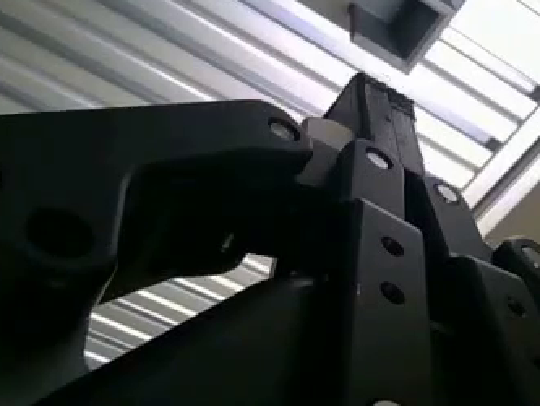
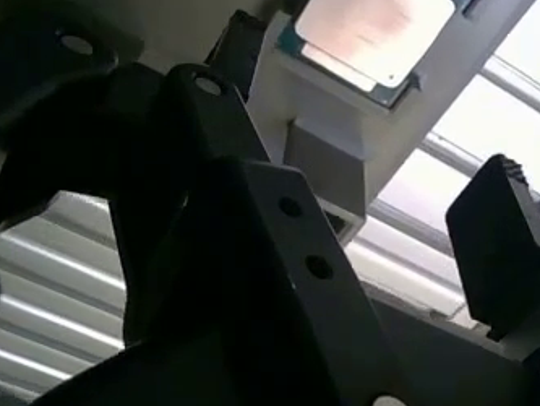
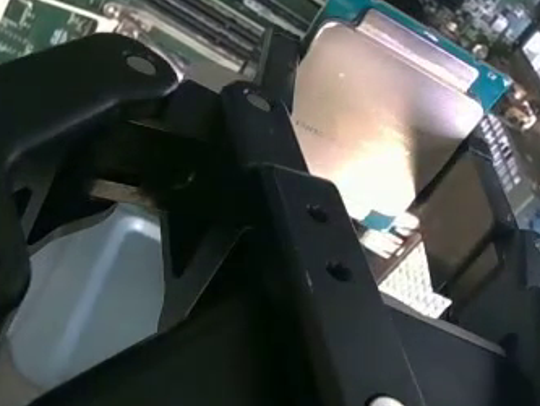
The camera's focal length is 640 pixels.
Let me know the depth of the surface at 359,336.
7.1 centimetres
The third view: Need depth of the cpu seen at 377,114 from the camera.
14.2 centimetres
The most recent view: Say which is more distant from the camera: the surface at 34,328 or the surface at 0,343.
the surface at 34,328
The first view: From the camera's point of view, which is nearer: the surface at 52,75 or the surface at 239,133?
the surface at 239,133
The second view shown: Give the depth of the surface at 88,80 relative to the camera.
10.0 centimetres
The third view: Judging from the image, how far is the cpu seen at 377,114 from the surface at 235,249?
6.1 centimetres
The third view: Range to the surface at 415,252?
37.7 centimetres
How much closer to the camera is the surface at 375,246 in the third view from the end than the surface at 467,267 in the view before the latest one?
4.9 centimetres
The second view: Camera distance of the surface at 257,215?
8.1 centimetres
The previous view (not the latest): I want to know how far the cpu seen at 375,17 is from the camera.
19.9 centimetres
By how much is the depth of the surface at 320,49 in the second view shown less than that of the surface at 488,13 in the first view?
10.3 centimetres
